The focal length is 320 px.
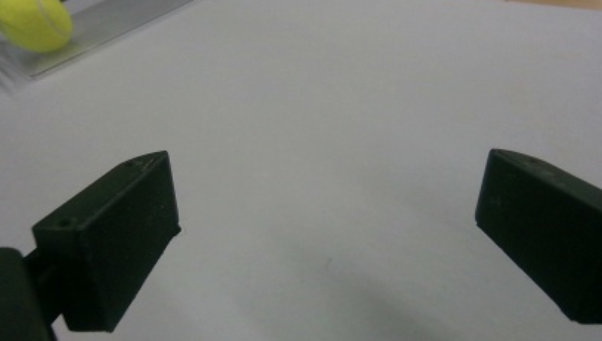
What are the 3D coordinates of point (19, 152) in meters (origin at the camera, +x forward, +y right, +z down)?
(0.251, -0.220, -0.014)

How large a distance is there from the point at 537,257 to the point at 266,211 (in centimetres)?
13.0

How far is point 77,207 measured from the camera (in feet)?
0.207

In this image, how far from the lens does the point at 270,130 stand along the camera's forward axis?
22.7 cm

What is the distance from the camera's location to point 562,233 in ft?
0.220

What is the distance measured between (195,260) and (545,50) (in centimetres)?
29.2

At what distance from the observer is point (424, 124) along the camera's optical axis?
20.8cm

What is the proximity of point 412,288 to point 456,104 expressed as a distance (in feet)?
0.451

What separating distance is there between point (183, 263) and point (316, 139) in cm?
11.0

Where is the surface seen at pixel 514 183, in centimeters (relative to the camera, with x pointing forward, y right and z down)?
(7.8, 5.2, 0.3)

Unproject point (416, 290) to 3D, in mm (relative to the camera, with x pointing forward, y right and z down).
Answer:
(139, 51, 52)

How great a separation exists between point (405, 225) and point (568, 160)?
0.100m

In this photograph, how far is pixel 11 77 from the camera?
347 mm

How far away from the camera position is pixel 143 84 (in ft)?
0.984

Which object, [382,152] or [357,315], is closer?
[357,315]

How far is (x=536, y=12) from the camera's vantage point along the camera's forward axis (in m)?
0.291

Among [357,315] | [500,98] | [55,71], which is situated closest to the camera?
[357,315]

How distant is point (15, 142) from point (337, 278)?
0.285 m

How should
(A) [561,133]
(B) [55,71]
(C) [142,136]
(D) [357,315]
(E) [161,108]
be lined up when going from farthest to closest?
(B) [55,71] → (E) [161,108] → (C) [142,136] → (A) [561,133] → (D) [357,315]

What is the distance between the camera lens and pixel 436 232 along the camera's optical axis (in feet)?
0.511

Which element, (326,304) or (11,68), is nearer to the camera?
(326,304)

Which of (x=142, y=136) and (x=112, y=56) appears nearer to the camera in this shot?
(x=142, y=136)

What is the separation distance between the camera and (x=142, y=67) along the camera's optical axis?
32.6 centimetres
